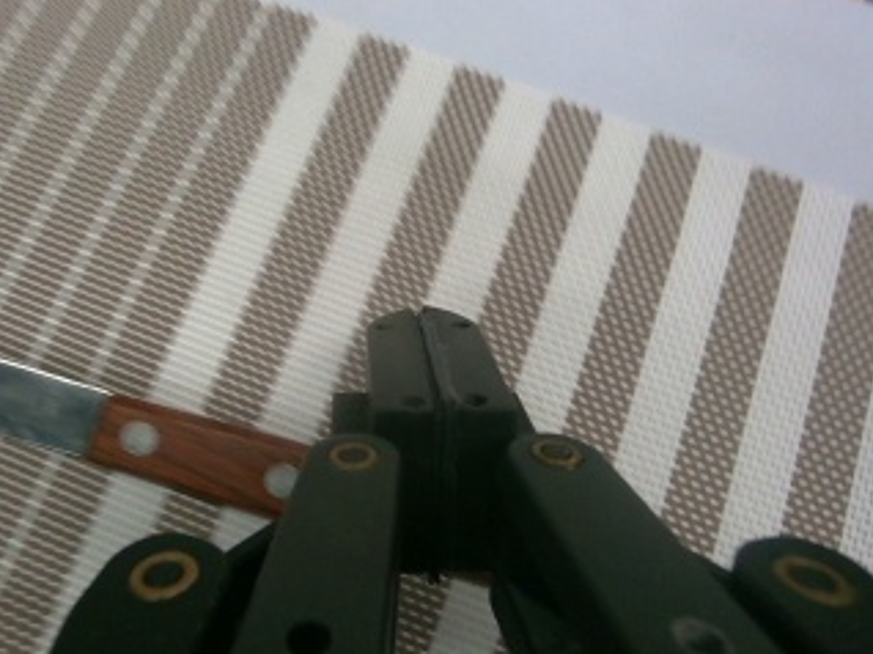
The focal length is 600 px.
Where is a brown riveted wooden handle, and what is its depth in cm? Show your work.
Location: (210, 457)
Opposite edges: (101, 429), (265, 474)
Span in pixels = sqrt((265 - 101)^2 + (474 - 429)^2) = 170 px
Physical span ≈ 3.1 cm
Distance = focal length * physical span / span in pixels = 600 * 3.1 / 170 = 10.9 cm
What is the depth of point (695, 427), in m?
0.118
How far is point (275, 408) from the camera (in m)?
0.117
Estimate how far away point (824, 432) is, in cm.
11.8
